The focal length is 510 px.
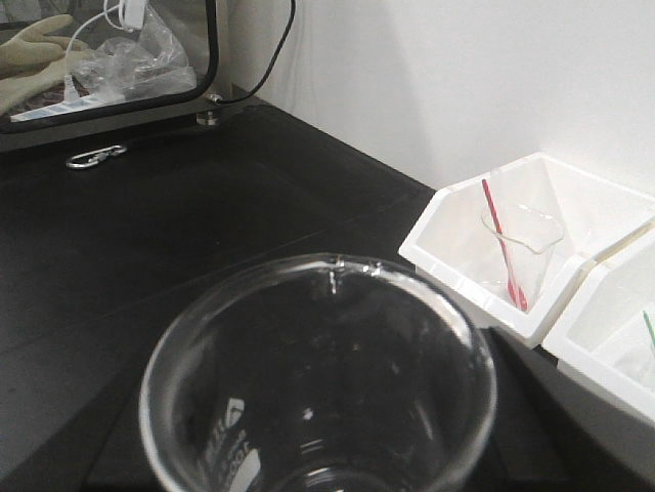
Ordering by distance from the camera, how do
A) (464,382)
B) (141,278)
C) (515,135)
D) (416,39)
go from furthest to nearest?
(416,39)
(515,135)
(141,278)
(464,382)

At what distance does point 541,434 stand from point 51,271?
599 mm

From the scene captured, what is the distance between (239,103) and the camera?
3.399 feet

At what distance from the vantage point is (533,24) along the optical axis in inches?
23.41

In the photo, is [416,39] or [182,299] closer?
[182,299]

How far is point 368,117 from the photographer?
0.854 metres

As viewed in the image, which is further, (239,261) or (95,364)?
(239,261)

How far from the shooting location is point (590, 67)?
0.560 meters

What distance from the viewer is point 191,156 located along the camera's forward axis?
33.20 inches

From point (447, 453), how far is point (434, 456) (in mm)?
11

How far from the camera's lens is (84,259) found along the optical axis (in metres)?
0.593

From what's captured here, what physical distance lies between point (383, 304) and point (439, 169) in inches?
26.70

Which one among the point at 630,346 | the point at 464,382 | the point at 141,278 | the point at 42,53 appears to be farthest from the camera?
the point at 42,53

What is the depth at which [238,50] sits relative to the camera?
1.104 m

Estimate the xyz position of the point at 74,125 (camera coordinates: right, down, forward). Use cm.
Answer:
(-39.5, -16.3, 80.0)

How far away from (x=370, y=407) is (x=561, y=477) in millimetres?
46

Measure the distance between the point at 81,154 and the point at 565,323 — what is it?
29.25 inches

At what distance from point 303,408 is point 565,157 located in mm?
587

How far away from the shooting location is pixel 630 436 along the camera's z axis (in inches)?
2.87

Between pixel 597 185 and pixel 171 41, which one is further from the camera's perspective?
pixel 171 41

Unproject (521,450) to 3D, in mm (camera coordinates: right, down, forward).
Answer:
(31, 35, 80)

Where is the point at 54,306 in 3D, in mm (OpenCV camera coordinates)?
(-279, 80, 526)

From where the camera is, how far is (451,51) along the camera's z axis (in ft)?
2.273
